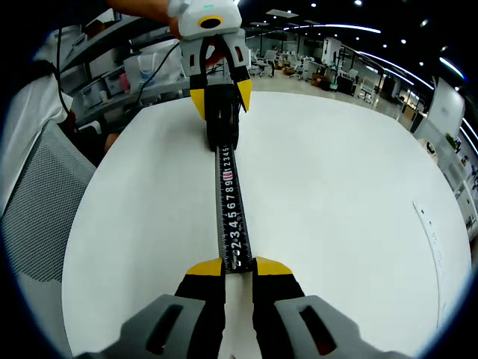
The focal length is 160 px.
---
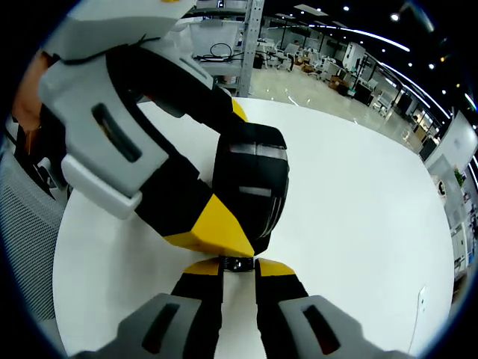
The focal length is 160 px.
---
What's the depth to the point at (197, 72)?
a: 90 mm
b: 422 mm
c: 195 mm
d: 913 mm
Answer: a
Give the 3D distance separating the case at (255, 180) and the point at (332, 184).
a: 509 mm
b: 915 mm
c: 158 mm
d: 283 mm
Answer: c
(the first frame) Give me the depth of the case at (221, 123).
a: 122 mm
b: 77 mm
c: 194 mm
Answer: c
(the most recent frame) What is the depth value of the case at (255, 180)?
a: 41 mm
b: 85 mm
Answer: b
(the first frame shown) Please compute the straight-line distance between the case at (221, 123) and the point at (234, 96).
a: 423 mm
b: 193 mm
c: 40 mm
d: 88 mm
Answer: c
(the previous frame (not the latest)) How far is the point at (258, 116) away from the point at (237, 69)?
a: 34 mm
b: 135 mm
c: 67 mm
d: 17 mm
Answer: b
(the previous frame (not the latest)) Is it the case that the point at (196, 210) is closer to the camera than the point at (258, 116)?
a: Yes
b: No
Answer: a
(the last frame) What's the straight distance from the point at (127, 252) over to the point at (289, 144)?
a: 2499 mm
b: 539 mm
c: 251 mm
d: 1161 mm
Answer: c
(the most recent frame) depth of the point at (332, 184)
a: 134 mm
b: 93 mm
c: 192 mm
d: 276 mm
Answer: c
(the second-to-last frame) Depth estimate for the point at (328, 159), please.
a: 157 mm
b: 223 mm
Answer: b
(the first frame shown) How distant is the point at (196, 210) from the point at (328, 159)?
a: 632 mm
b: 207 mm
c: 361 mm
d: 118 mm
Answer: b
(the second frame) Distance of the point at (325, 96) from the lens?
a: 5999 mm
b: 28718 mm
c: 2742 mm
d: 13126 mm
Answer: c
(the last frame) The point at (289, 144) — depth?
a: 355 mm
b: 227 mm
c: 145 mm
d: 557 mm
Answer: b
